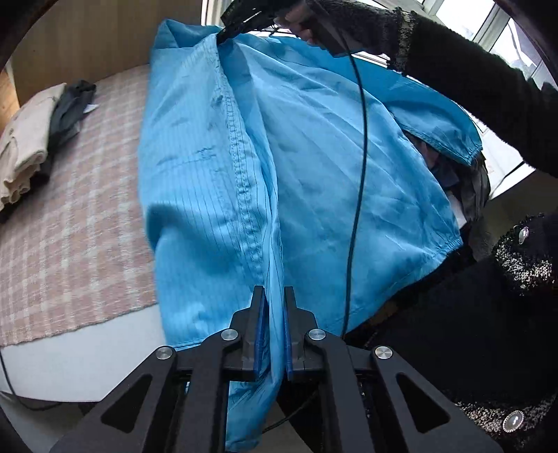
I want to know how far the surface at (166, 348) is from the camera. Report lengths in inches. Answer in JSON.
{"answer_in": 2.5}
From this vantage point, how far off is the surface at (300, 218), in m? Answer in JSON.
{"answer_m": 0.222}
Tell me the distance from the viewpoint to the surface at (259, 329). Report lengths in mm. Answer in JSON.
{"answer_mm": 80}
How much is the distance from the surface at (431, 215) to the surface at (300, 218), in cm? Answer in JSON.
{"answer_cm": 22.1}
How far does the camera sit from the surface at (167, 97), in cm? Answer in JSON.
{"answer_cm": 18.5}
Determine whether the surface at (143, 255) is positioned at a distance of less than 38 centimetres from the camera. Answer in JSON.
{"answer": true}
